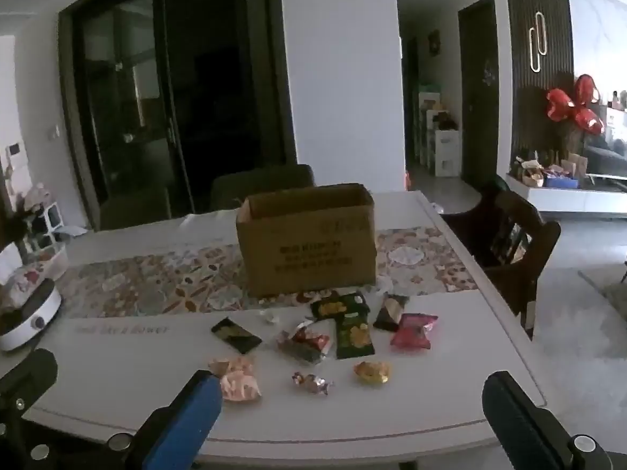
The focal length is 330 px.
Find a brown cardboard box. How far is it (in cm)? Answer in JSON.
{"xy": [304, 239], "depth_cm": 52.5}
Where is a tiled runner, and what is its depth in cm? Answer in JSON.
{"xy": [416, 261], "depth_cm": 64.6}
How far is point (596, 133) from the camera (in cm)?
193.4
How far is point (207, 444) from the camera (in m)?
0.322
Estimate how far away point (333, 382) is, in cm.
40.1
